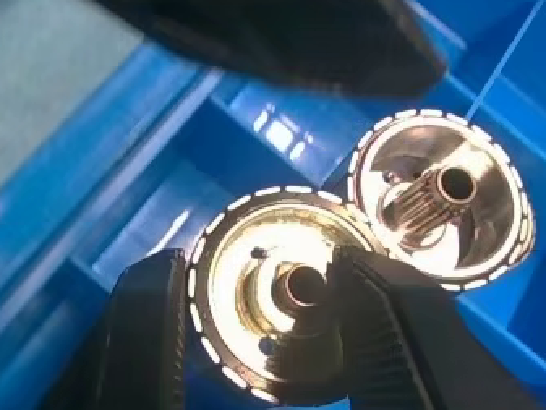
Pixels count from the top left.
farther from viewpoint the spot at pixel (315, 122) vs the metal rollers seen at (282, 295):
The spot at pixel (315, 122).
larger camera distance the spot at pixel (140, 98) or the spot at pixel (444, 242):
The spot at pixel (444, 242).
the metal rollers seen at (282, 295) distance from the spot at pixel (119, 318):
0.037 metres.
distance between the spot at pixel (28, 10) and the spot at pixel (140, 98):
0.086 metres.
